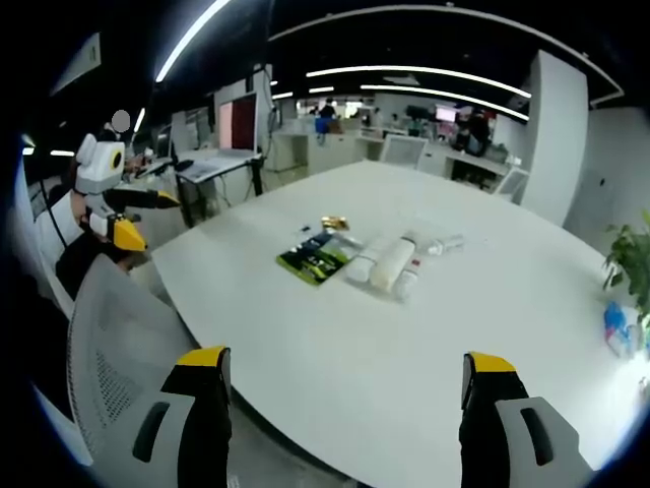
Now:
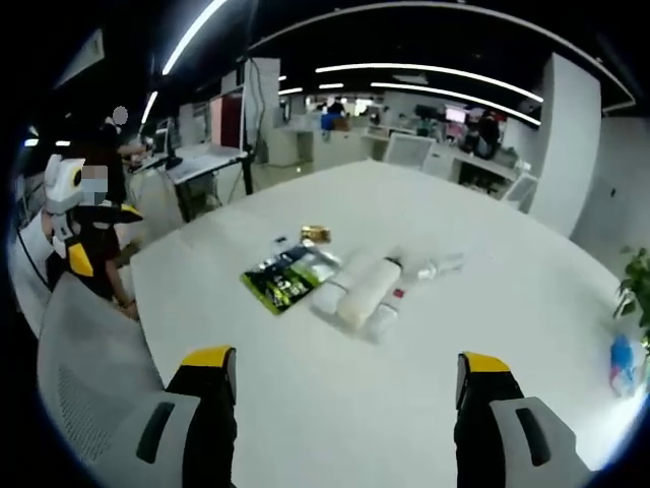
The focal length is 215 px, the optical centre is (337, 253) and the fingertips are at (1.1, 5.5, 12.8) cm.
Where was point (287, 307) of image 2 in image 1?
[324, 279]
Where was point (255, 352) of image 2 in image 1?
[299, 316]
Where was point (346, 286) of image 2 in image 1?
[374, 258]
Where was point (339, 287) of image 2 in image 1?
[368, 259]
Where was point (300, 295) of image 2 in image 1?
[333, 270]
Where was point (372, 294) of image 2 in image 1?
[396, 263]
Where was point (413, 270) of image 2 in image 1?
[424, 247]
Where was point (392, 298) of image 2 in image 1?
[411, 266]
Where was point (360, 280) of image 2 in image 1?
[384, 253]
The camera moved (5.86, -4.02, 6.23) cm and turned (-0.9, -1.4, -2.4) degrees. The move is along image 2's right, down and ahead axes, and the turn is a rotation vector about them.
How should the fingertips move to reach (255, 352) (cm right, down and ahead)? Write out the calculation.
Match in image 1: (299, 316)
Lens distortion: too large to triangulate
Depth ~ 24.2 cm
Right of the camera ~ -10.6 cm
Down from the camera ~ 12.8 cm
From the fingertips = (right, down, depth) - fingertips = (-10.6, 12.8, 24.2) - (1.1, 5.5, 12.8) = (-11.7, 7.3, 11.4) cm
Would the fingertips close on that exact spot? no
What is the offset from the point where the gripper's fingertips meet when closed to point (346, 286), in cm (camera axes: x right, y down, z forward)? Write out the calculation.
Match in image 1: (374, 258)
Lens distortion: small
Corrected for the turn = (374, 258) rotated by (0.9, 1.4, 2.4) degrees = (379, 256)
Disparity in x = 379 - 346 = 33 px
Pixels from centre = 379 - 337 = 42 px
Depth = (focal length * move right - pixels from centre * move ahead) / disparity = (215 * 5.86 - 42 * 6.23) / 33 = (1259.9 - 261.66) / 33 = 998.24 / 33 = 30.2 cm
Right of the camera = (x - centre x) * depth / focal length = (346 - 337) * 30.2 / 215 = 1.3 cm
Down from the camera = (y - centre y) * depth / focal length = (286 - 253) * 30.2 / 215 = 4.6 cm
From the fingertips = (right, down, depth) - fingertips = (1.3, 4.6, 30.2) - (1.1, 5.5, 12.8) = (0.2, -0.9, 17.4) cm
Would the fingertips close on that exact spot? no
